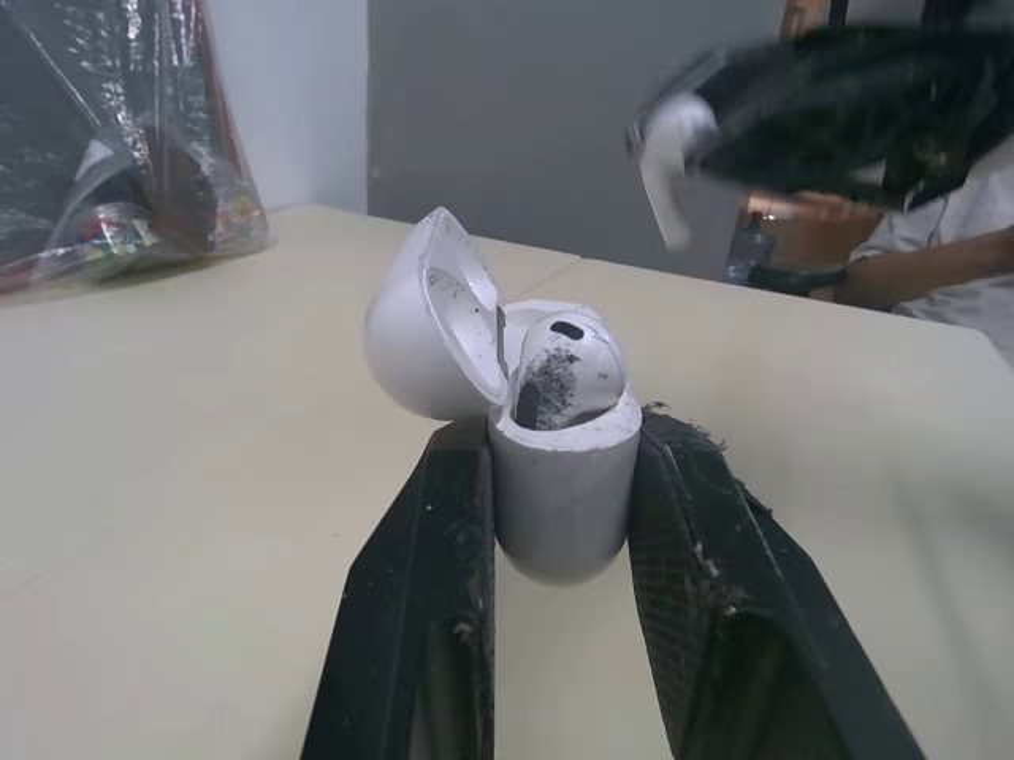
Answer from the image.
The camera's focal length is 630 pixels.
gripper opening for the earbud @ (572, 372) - 1.4 centimeters.
